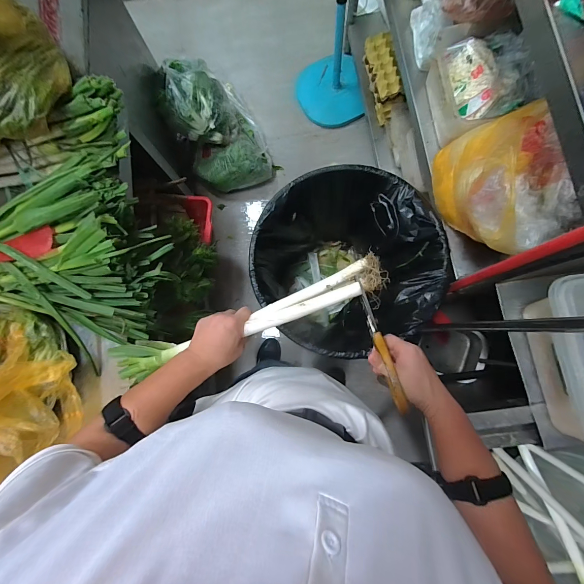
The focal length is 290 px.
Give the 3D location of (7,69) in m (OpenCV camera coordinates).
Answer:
(-0.534, -0.418, 0.551)

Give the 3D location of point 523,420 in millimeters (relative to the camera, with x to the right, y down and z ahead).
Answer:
(466, 258, 589)

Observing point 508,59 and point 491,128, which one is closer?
point 491,128

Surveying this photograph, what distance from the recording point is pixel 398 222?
0.773 m

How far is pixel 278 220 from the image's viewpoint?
0.776 meters

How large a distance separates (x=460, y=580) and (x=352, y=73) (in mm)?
1985

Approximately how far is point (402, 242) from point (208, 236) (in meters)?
0.766

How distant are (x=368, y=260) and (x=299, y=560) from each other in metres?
0.358

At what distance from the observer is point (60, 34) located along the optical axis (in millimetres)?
688

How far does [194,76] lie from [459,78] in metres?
1.043

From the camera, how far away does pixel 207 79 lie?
1299 millimetres

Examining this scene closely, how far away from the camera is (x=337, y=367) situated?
4.700 ft

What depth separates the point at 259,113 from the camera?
1.685 meters

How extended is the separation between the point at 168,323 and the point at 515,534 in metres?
0.989

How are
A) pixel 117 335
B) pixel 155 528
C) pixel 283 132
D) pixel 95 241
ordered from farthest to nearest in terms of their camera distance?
pixel 283 132 → pixel 117 335 → pixel 95 241 → pixel 155 528

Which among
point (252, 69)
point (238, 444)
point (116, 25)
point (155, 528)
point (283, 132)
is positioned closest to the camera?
point (155, 528)

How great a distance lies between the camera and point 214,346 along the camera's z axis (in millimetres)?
439

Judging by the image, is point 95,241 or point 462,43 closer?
point 95,241

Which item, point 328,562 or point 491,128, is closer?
point 328,562

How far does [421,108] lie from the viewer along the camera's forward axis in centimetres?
92.5

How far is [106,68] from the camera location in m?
0.917

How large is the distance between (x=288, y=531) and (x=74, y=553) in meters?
0.111

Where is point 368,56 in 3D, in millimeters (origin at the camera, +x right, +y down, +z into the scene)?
(336, -1037, 1288)
